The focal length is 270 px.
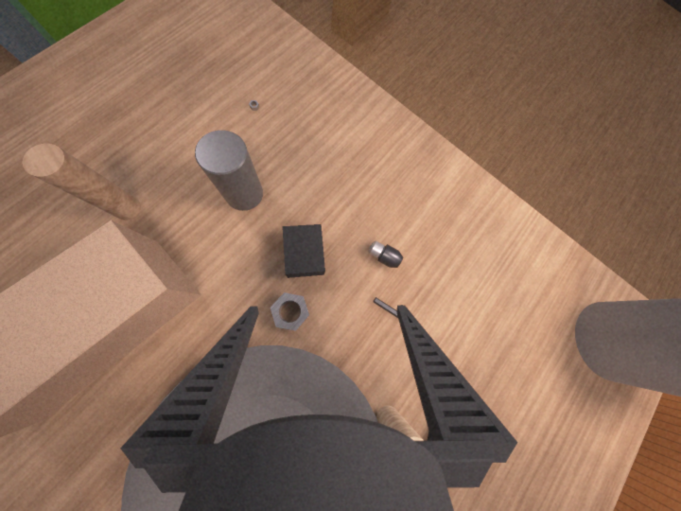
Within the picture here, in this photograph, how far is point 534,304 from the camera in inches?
11.56

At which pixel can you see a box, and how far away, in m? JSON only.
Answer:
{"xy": [81, 319], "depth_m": 0.185}

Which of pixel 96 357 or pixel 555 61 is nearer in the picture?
pixel 96 357

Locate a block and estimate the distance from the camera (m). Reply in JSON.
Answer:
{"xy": [304, 251], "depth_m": 0.252}

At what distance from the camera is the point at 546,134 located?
4.761 ft

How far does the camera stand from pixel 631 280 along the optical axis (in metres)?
1.312

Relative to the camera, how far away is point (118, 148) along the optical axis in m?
0.281

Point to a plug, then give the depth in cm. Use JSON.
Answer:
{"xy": [386, 255], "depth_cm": 26.7}

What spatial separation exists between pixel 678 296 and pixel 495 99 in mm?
1358

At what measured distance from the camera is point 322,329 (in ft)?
0.864

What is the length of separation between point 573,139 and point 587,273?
166.4 cm

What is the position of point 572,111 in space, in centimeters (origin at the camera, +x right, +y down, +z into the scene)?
(132.0, -82.0, 150.8)

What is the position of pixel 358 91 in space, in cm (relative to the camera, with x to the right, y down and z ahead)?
(2.3, -20.4, 32.9)

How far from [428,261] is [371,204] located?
0.089 meters

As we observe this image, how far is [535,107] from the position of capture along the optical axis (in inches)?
58.46

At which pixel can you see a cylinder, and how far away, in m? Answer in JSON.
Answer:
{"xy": [230, 168], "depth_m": 0.208}

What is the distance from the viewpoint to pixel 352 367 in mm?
259

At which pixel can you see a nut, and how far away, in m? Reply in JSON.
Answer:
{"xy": [277, 308], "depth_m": 0.247}

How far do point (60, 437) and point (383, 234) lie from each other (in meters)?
0.340

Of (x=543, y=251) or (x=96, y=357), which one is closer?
(x=96, y=357)

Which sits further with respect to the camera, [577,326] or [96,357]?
[577,326]

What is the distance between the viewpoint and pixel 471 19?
1577 mm
